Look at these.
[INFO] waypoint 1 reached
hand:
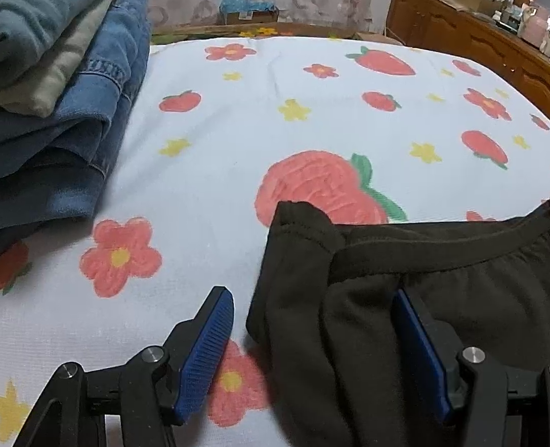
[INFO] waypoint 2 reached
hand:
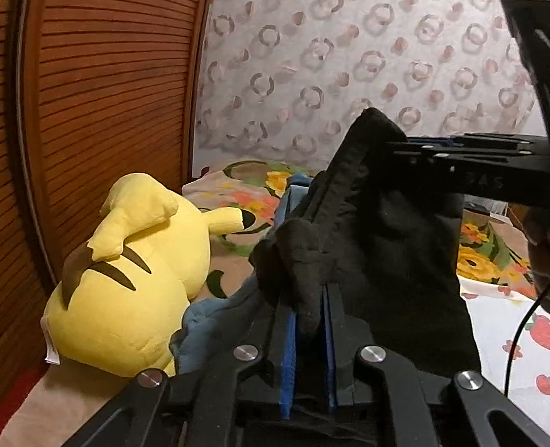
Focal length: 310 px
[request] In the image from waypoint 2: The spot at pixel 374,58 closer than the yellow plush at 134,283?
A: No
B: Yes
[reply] A
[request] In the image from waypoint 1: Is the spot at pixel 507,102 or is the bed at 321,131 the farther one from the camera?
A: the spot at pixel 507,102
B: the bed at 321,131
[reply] A
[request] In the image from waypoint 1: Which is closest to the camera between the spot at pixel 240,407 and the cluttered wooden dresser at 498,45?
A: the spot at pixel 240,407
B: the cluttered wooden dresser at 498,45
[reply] A
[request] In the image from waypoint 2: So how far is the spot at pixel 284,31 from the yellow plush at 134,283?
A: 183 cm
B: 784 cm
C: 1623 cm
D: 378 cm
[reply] A
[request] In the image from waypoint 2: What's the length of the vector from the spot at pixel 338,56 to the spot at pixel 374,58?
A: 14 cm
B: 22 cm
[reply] B
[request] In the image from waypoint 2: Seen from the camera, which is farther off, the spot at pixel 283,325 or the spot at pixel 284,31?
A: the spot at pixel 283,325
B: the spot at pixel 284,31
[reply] B
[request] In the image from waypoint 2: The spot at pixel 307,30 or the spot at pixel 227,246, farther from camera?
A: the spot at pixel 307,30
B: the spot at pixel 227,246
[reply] A
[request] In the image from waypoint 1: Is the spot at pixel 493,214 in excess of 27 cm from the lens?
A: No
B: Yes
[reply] A
